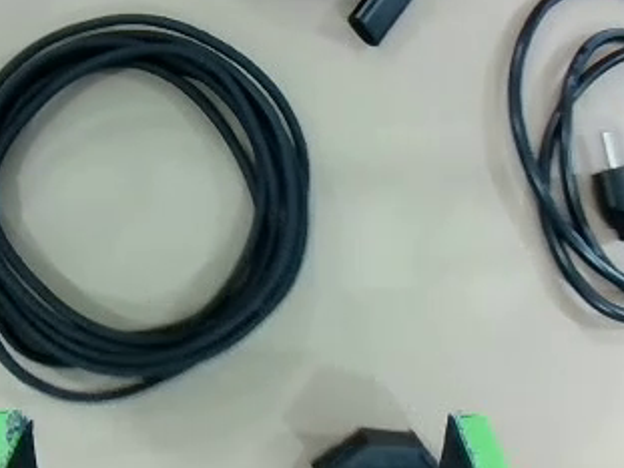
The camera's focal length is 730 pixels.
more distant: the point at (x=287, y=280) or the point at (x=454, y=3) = The point at (x=454, y=3).
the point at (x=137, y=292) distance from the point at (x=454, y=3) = 189 mm.
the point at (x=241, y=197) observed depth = 276 mm.
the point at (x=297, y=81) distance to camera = 288 mm.
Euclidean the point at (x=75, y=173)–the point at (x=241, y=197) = 64 mm.
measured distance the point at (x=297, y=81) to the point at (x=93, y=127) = 84 mm.
